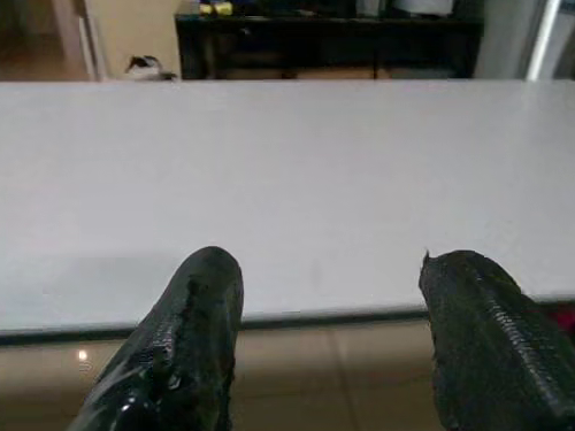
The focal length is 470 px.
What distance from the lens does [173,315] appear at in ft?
0.23

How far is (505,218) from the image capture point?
41.1 centimetres

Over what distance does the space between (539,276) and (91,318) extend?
1.023 feet

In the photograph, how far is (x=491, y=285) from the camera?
76 mm

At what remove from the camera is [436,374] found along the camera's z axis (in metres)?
0.09

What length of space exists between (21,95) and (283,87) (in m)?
0.46

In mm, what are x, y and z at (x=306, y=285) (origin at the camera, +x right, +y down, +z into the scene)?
(13, 49, 325)

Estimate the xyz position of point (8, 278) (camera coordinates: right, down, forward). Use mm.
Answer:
(-199, 46, 339)

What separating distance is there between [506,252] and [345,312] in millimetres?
152

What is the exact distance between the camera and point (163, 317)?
7.0 centimetres

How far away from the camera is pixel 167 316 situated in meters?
0.07

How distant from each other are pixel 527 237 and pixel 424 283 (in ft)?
1.08

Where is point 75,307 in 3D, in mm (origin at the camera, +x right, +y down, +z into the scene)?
(-139, 61, 309)

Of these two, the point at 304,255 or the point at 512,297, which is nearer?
the point at 512,297

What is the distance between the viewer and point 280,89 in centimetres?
86.7

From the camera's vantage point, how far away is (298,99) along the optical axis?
32.27 inches

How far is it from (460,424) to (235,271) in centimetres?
5.0

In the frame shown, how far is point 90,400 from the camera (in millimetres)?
61

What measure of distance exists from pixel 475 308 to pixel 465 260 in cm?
1.3
